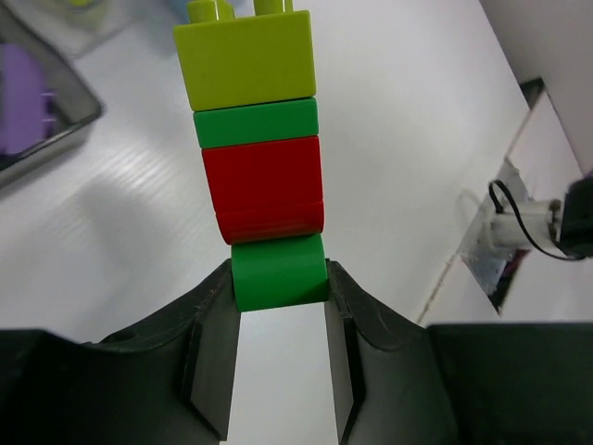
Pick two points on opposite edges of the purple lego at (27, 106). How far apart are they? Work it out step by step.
True size: about 5.6 cm
Edge pixels: (27, 53), (27, 148)
Size in pixels = 148 - 53 = 95 px
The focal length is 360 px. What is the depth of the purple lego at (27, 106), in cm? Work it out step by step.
Distance from the camera = focal length * true size / size in pixels = 360 * 5.6 / 95 = 21.2 cm
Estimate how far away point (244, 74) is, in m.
0.10
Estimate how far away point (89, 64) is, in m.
0.26
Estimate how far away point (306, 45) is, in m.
0.10
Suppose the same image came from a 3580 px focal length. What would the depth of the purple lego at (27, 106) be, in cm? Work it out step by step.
Distance from the camera = focal length * true size / size in pixels = 3580 * 5.6 / 95 = 211.0 cm
